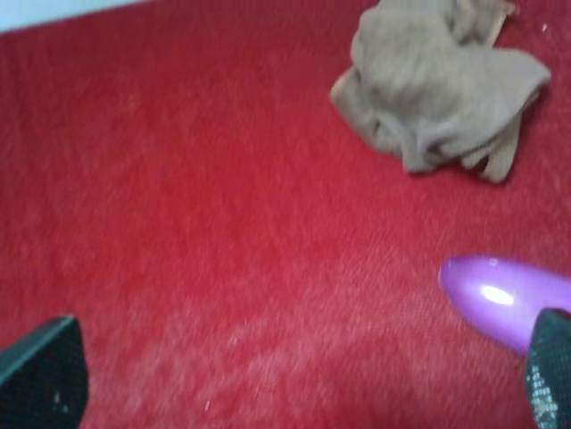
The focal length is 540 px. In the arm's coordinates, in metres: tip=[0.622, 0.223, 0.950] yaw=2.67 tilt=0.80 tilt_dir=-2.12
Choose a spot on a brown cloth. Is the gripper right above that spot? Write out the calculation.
Brown cloth: at (442, 85)
Where the gripper would land: (272, 398)
Gap right in the picture ≈ 0.091 m
Gap up in the picture ≈ 0.161 m
Picture right, in the arm's axes = (cos(yaw), sin(yaw)) = (cos(2.67), sin(2.67)) = (-0.891, 0.454)
Picture up, in the arm's axes = (-sin(yaw), cos(yaw)) = (-0.454, -0.891)
Move = gap right × picture right + gap up × picture up = 0.091 × (-0.891, 0.454) + 0.161 × (-0.454, -0.891) = (-0.154, -0.102) m
Goal = tip + move = (0.622, 0.223) + (-0.154, -0.102) = (0.468, 0.121) m
Length of the move = √((-0.154)² + (-0.102)²) = 0.185 m
Lined up (within 0.02 m)? 0.185 ≥ 0.02, so no
